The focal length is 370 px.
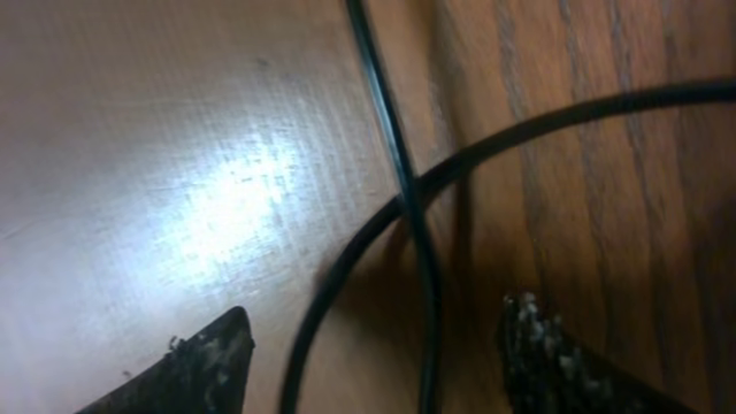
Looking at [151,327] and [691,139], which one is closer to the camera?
[691,139]

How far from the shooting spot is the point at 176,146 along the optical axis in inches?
4.53

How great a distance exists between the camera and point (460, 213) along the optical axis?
100mm

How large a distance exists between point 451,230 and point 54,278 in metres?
0.14

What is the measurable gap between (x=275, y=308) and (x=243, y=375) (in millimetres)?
28

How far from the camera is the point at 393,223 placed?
10.5cm

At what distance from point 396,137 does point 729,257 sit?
0.280 feet

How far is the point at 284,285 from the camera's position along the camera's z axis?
0.12 metres

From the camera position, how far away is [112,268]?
129 millimetres

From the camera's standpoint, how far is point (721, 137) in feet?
0.28

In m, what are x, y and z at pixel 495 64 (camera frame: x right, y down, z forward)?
(0.032, -0.035, 0.092)

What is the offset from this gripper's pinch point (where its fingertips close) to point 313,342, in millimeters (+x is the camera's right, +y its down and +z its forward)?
(-16, 8, 22)

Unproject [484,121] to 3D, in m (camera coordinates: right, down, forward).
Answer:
(0.031, -0.021, 0.095)

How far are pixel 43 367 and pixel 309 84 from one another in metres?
0.15

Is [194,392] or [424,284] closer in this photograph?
[194,392]

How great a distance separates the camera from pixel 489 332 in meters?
0.10

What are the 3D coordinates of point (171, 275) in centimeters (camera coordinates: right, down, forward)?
(-6.4, 2.3, 12.4)

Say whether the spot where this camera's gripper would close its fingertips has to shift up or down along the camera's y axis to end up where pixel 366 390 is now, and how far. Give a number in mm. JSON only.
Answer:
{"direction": "down", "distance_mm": 23}

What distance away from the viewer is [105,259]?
129mm

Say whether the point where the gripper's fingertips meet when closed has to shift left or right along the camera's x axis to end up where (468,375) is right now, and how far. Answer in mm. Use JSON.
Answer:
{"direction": "right", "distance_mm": 30}

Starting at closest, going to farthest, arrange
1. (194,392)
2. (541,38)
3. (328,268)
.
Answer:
(194,392)
(541,38)
(328,268)

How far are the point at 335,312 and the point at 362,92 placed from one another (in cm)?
6.5

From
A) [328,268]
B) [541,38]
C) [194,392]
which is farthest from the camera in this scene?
[328,268]

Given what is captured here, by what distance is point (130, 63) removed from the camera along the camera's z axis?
0.11 m

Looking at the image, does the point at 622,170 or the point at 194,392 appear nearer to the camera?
the point at 194,392

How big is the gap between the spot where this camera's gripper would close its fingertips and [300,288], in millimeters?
29

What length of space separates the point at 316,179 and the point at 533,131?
0.192ft
